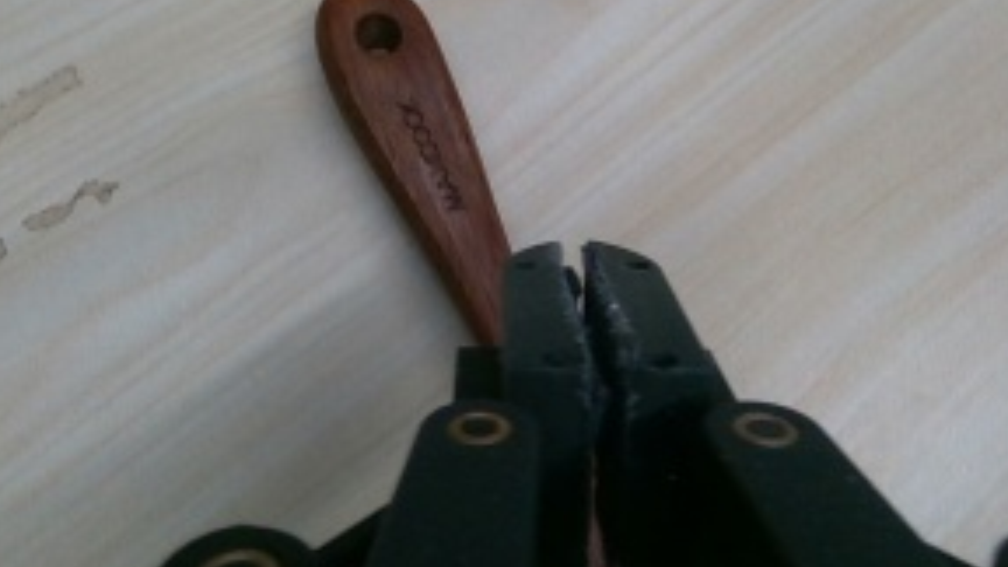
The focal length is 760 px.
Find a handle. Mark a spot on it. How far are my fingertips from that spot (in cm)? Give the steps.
Where the fingertips would meet: at (572, 309), depth: about 11.4 cm
Handle: at (379, 57), depth: about 15.3 cm
Forward = object depth - fingertip depth = 15.3 - 11.4 = 3.9 cm
Right of the fingertips: about -3.5 cm
Down from the fingertips: about -4.8 cm
Straight-line distance = sqrt(forward^2 + right^2 + down^2) = sqrt(3.9^2 + (-3.5)^2 + (-4.8)^2) = 7.1 cm
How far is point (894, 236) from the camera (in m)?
0.166
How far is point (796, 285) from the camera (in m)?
0.160
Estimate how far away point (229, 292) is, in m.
0.147
